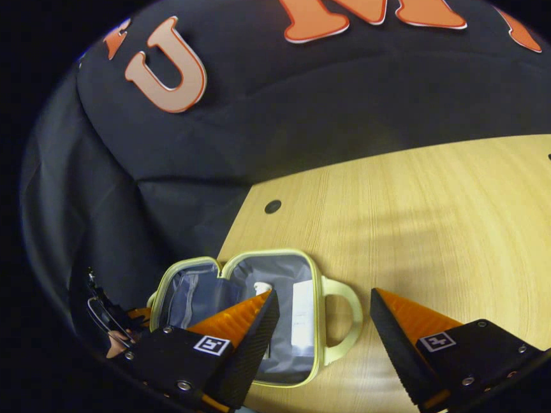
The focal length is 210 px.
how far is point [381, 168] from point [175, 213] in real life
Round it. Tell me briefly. Looks like 27 inches.
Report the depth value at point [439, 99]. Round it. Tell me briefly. Close to 10 inches.
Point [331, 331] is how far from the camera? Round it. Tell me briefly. The depth is 10 inches.
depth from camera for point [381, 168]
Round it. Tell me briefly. Depth: 18 inches.
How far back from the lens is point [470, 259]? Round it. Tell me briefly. Its depth is about 8 inches.
